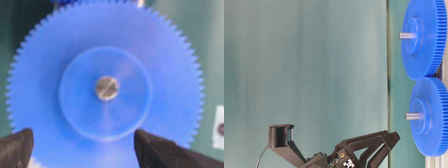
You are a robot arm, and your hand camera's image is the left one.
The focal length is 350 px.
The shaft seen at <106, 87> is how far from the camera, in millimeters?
roughly 197 millimeters

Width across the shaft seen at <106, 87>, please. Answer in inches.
roughly 0.5 inches

